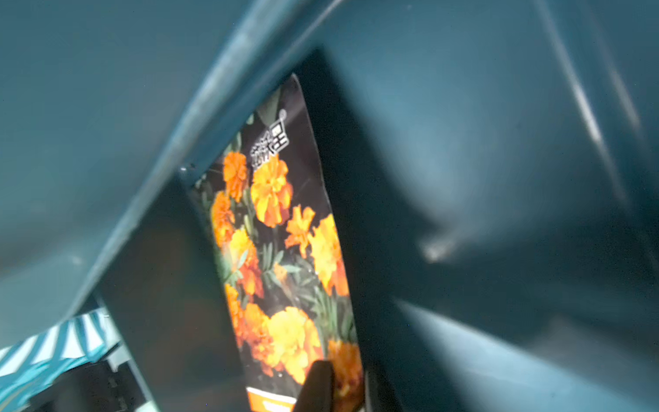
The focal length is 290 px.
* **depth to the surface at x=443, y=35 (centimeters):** 7.0
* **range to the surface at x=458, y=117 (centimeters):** 7.4
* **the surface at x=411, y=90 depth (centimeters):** 7.9
